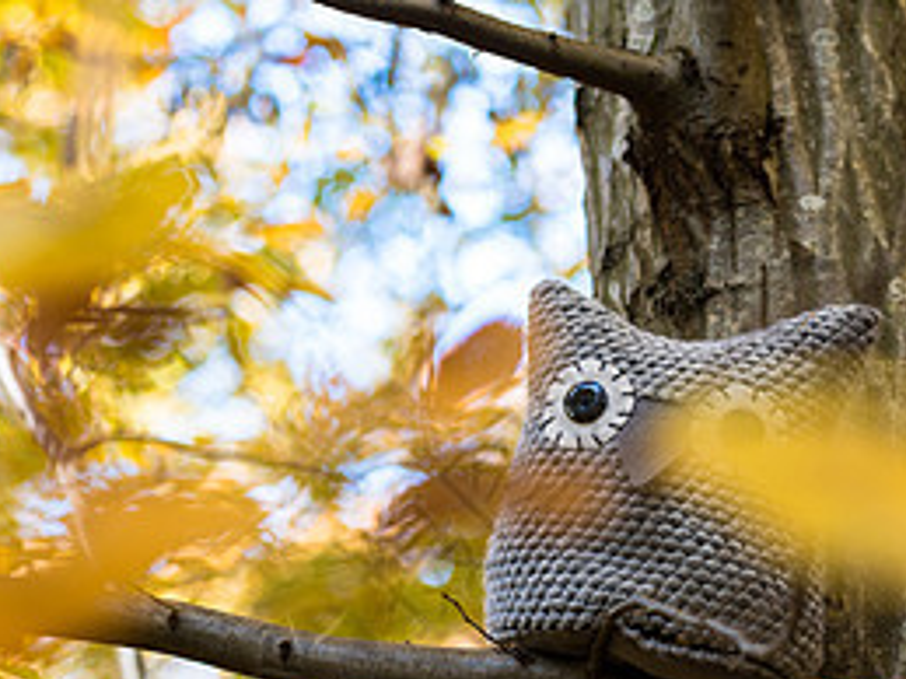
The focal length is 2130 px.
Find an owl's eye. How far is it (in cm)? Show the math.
Pixel: (589, 404)
Opposite edges: (543, 435), (624, 376)
Size in the image = √((624 − 543)² + (435 − 376)²) = 100 px
Real size ≈ 4.7 cm
Depth = focal length × real size / size in the image = 2130 × 4.7 / 100 = 100.1 cm
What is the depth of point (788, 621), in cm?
96.6
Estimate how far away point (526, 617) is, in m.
0.98
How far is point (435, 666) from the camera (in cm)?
96.2
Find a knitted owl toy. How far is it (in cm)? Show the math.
Pixel: (652, 502)
Opposite edges: (645, 670), (673, 341)
Size in the image = √((673 − 645)² + (670 − 341)²) = 330 px
Real size ≈ 15.2 cm
Depth = focal length × real size / size in the image = 2130 × 15.2 / 330 = 98.1 cm
